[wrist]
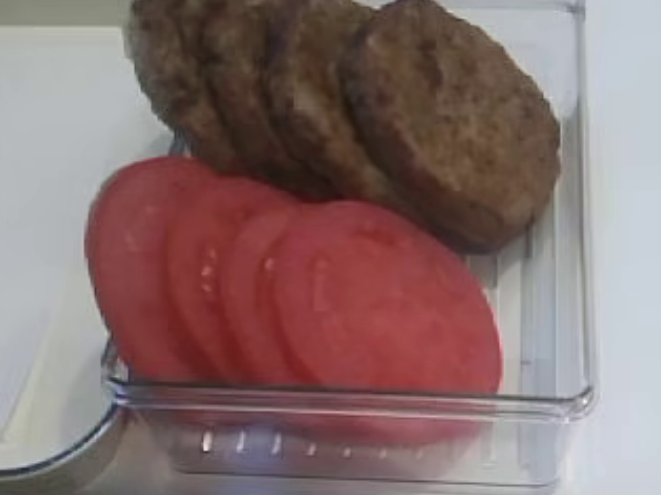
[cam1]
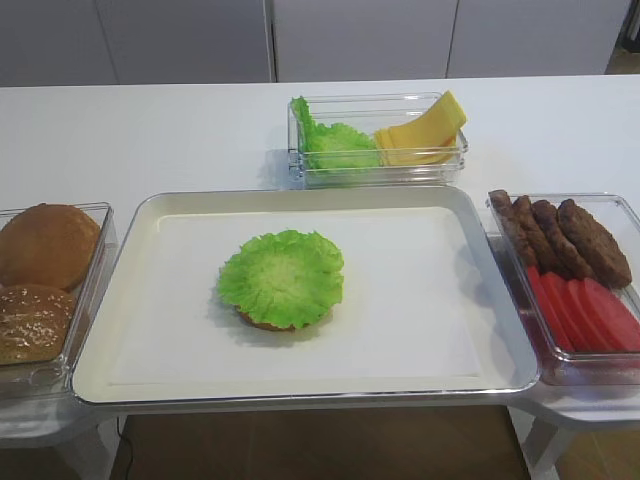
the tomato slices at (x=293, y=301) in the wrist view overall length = 0.12 m
